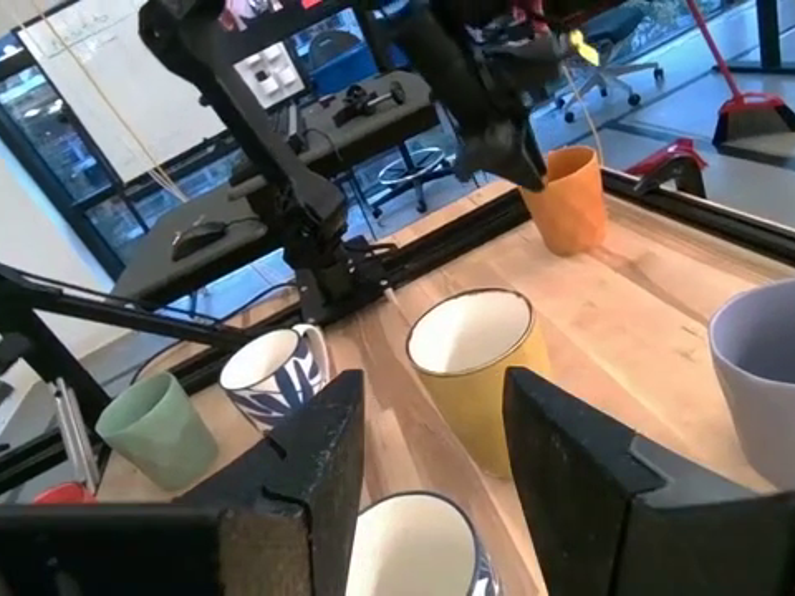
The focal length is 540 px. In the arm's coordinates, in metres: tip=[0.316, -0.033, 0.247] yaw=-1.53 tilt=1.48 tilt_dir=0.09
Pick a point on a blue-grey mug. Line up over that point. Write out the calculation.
Blue-grey mug: at (279, 371)
Where the gripper would land: below the image
Error right in the image ~ -0.175 m
Error up in the image ~ 0.294 m
Image right, in the arm's axes = (cos(yaw), sin(yaw)) = (cos(-1.53), sin(-1.53)) = (0.041, -0.999)
Image up, in the arm's axes = (-sin(yaw), cos(yaw)) = (0.999, 0.041)
Move = error right * image right + error up * image up = -0.175 * (0.041, -0.999) + 0.294 * (0.999, 0.041) = (0.287, 0.187) m
New position = tip + move = (0.316, -0.033) + (0.287, 0.187) = (0.603, 0.154) m
Length of the move = sqrt(0.287**2 + 0.187**2) = 0.343 m
Lined up before the move (within 0.02 m)? 0.343 >= 0.02, so no
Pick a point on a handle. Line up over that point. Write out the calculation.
Handle: at (312, 331)
Where the gripper would land: below the image
Error right in the image ~ -0.163 m
Error up in the image ~ 0.378 m
Image right, in the arm's axes = (cos(yaw), sin(yaw)) = (cos(-1.53), sin(-1.53)) = (0.041, -0.999)
Image up, in the arm's axes = (-sin(yaw), cos(yaw)) = (0.999, 0.041)
Move = error right * image right + error up * image up = -0.163 * (0.041, -0.999) + 0.378 * (0.999, 0.041) = (0.371, 0.178) m
New position = tip + move = (0.316, -0.033) + (0.371, 0.178) = (0.687, 0.145) m
Length of the move = sqrt(0.371**2 + 0.178**2) = 0.411 m
Lined up before the move (within 0.02 m)? 0.411 >= 0.02, so no
